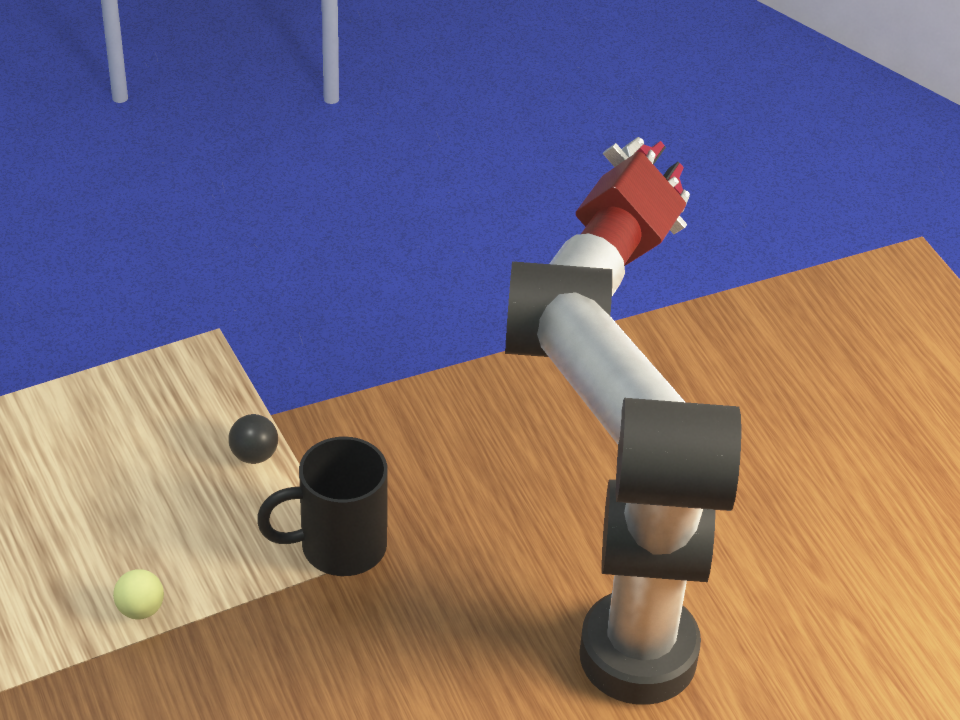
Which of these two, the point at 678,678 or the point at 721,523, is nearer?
the point at 678,678

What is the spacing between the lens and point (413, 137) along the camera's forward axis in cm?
351.5

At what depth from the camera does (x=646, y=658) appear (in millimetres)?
1534

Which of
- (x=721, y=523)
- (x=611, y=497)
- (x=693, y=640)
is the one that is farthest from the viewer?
(x=721, y=523)

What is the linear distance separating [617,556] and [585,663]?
5.97 inches

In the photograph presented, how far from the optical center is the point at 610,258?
1546 millimetres

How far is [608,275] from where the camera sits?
1.50 meters

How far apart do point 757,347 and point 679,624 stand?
368mm

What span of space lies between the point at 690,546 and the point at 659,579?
4.7 centimetres

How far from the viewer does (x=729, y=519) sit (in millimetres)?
1687

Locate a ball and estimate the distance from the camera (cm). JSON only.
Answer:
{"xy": [138, 594], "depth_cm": 156.0}

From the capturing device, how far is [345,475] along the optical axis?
1640 millimetres

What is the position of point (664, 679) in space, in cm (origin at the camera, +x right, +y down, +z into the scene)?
(14.2, 24.7, 152.6)

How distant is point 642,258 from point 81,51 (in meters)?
1.14

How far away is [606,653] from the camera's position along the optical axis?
1538mm

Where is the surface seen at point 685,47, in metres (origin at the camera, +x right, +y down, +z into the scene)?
(0.389, -0.591, 3.738)

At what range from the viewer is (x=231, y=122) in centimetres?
352.6

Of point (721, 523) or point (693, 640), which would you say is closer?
point (693, 640)
